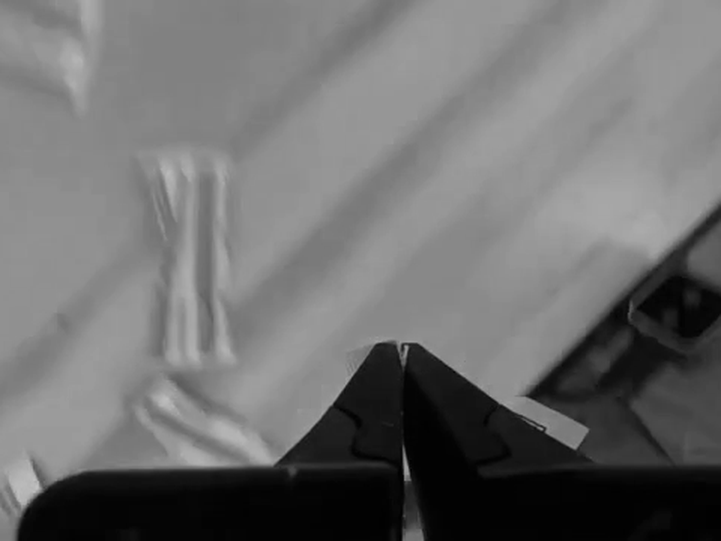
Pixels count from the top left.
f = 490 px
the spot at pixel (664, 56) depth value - 24 cm
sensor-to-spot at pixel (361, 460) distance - 6 cm
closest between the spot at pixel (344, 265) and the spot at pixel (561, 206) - the spot at pixel (344, 265)
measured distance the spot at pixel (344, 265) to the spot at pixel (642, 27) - 18 cm
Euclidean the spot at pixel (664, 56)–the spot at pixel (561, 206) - 9 cm
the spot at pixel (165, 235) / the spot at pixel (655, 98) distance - 25 cm
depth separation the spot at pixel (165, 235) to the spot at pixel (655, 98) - 8 cm
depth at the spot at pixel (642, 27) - 23 cm
